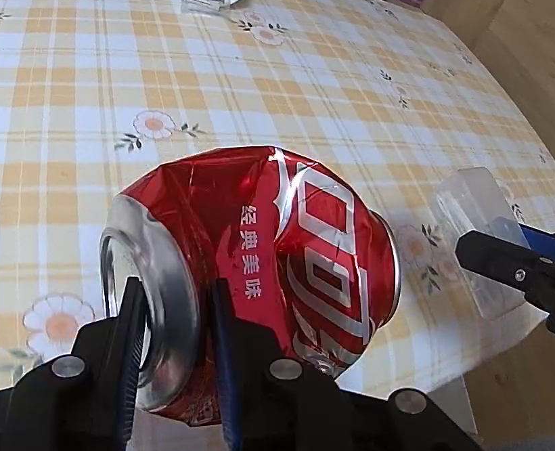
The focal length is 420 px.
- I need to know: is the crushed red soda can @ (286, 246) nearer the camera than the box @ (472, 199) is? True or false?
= True
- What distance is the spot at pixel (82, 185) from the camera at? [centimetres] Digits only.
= 24.1
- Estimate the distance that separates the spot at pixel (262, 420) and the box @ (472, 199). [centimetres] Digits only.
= 18.8
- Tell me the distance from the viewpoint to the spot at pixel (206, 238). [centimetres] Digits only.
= 12.1
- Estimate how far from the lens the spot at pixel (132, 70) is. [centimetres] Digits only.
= 31.5
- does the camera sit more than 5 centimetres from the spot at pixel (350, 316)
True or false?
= True
